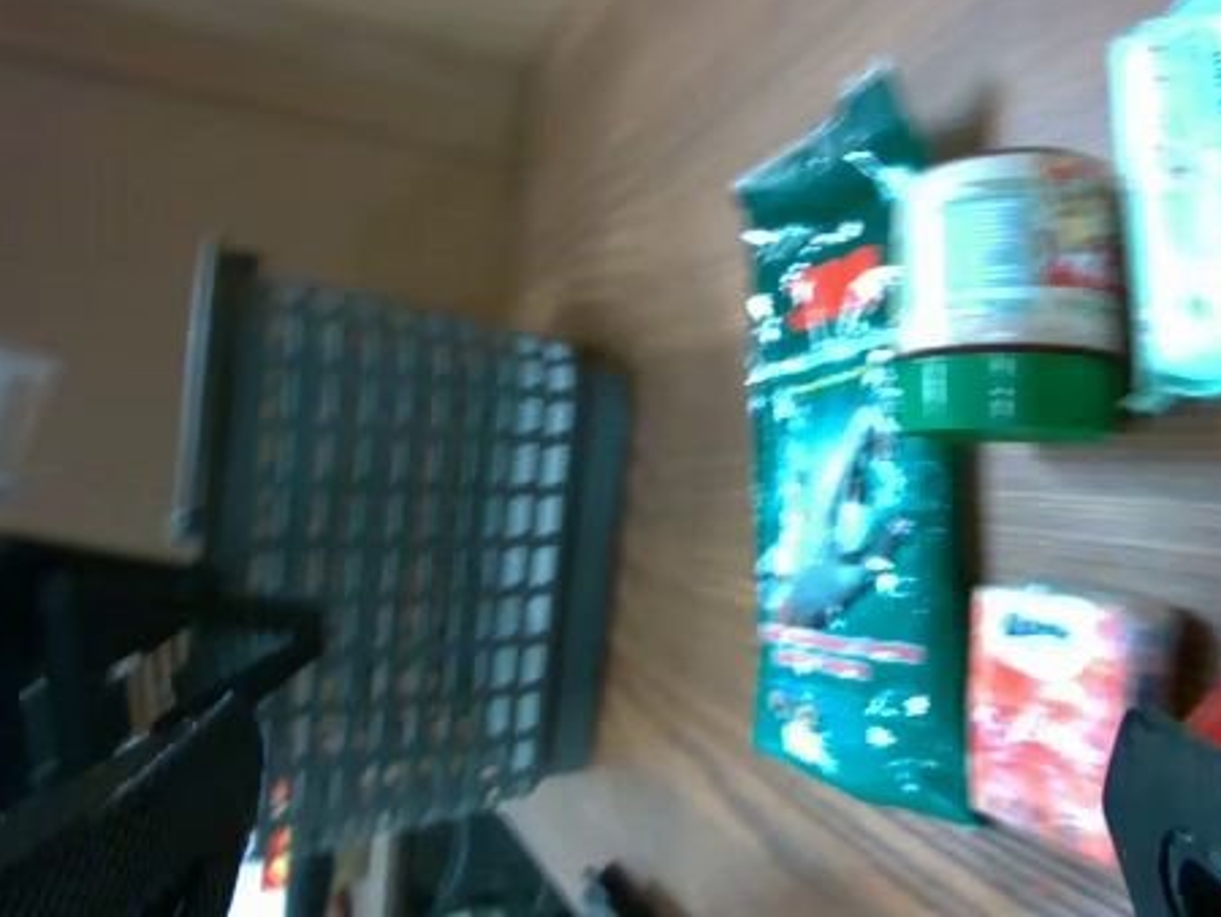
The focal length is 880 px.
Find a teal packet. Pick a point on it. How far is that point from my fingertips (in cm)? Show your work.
Where the fingertips would meet: pixel (681, 749), depth ≈ 9.5 cm
Teal packet: pixel (864, 603), depth ≈ 35.2 cm
Ahead = object depth - fingertip depth = 35.2 - 9.5 = 25.7 cm
Right of the fingertips ≈ 7.2 cm
Down from the fingertips ≈ 3.6 cm
Total distance = sqrt(ahead^2 + right^2 + down^2) = sqrt(25.7^2 + 7.2^2 + 3.6^2) = 26.9 cm
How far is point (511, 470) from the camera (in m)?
0.596
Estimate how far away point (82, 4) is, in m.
0.837
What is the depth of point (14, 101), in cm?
80.7
